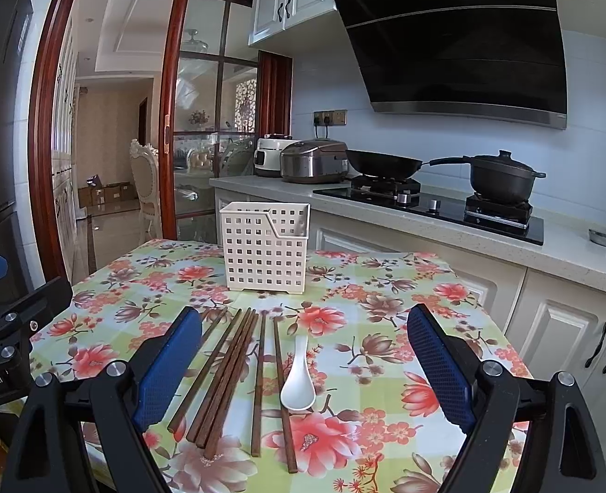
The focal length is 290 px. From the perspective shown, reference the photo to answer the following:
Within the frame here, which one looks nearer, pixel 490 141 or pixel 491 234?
pixel 491 234

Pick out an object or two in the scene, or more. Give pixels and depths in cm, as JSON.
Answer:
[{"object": "table", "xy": [396, 299], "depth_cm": 49.0}, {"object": "chopsticks", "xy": [225, 371], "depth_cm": 31.0}]

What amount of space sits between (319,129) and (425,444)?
1.68m

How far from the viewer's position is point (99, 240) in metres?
2.85

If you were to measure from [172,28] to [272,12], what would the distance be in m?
0.58

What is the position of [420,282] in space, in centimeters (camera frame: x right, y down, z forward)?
(24.0, 7.5, 55.4)

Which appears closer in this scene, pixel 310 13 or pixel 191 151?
pixel 310 13

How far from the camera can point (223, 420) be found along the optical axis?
0.783ft

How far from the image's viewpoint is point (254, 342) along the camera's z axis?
37.2cm

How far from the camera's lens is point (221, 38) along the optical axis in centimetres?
141.8

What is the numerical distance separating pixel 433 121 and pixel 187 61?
1.40 meters

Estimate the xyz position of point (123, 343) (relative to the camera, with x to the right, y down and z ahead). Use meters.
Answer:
(-0.251, 0.139, 0.330)

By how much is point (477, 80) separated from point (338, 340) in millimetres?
1029

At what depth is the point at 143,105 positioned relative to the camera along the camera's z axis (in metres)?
4.72

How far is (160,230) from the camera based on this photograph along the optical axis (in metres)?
2.40

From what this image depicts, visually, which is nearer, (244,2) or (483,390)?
(483,390)

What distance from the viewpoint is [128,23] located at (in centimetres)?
225.5

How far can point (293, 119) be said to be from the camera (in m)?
1.78
